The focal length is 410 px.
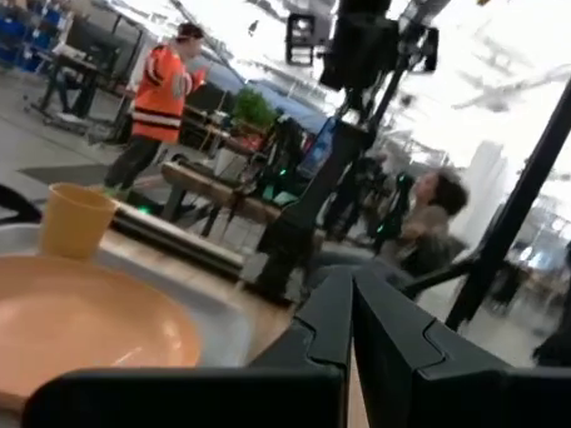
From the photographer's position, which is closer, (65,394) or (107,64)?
(65,394)

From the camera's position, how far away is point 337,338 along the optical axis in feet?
0.217

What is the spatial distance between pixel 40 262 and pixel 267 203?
4.754 feet

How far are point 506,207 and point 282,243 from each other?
433 millimetres

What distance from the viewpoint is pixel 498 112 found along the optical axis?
4345 millimetres

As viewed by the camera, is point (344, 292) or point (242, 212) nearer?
point (344, 292)

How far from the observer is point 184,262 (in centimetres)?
76.5

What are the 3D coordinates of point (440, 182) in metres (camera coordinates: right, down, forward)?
(0.923, -0.190, 2.340)

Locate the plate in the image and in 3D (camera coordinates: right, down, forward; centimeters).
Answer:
[45, 328], at (-24.0, 11.6, 42.8)

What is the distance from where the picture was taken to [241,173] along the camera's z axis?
2053 millimetres

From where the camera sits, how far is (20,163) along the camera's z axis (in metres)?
3.779

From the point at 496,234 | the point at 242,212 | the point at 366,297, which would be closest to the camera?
the point at 366,297

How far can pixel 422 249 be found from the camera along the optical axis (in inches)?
85.59

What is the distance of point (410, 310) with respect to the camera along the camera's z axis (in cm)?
7.7

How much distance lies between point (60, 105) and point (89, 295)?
20.715ft

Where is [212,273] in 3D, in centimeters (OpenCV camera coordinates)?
(-13.4, 11.1, 77.3)

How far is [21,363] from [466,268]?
2.278 ft

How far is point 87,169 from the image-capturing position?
14.405 feet
